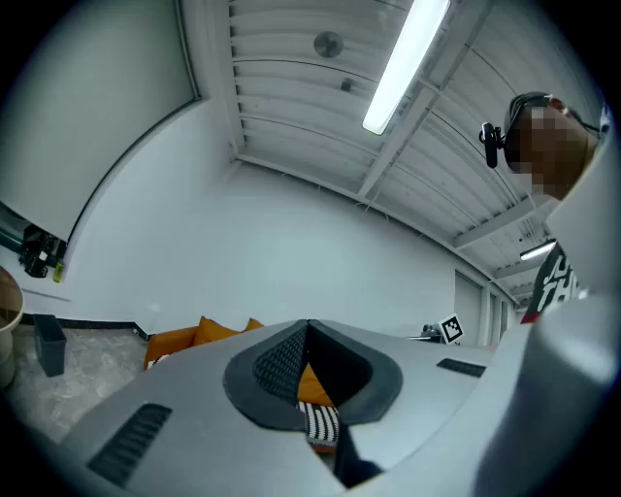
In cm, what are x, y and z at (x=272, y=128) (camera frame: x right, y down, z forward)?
(-43.1, -143.2, 144.0)

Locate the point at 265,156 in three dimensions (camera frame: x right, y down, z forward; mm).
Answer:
(-577, -1235, 1748)

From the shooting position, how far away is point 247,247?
1517 mm

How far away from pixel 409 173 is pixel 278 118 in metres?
1.569

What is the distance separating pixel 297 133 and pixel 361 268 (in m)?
1.718

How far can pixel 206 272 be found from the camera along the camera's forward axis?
53.32 inches

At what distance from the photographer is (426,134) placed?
0.903 meters

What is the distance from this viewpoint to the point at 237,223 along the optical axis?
5.189 ft

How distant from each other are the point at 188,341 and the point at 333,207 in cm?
205.3

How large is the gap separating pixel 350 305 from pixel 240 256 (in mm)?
1276

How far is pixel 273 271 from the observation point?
147.1cm

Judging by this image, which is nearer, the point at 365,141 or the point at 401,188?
the point at 365,141

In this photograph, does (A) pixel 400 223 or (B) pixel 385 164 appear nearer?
(B) pixel 385 164

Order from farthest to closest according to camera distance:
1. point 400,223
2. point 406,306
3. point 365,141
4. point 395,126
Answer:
point 400,223, point 406,306, point 365,141, point 395,126

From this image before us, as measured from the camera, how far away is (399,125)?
2.944 ft

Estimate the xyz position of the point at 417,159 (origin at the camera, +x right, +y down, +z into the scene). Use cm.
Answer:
(111.5, -90.4, 115.3)

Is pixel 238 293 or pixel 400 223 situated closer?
pixel 238 293

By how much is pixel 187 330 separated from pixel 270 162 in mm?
2051

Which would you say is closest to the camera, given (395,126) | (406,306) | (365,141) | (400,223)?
(395,126)

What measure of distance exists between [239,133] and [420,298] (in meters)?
3.179

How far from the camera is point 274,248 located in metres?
1.549

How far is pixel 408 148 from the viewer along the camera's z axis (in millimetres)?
1101

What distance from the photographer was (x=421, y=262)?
1.737m
